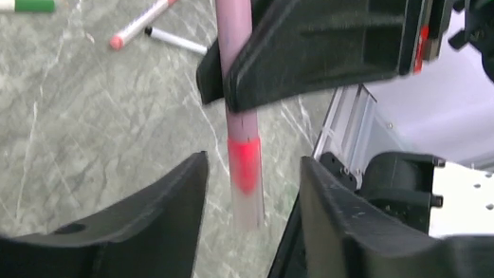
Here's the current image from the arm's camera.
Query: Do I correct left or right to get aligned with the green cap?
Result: Left.
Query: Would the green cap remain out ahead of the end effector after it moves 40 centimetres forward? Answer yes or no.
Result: No.
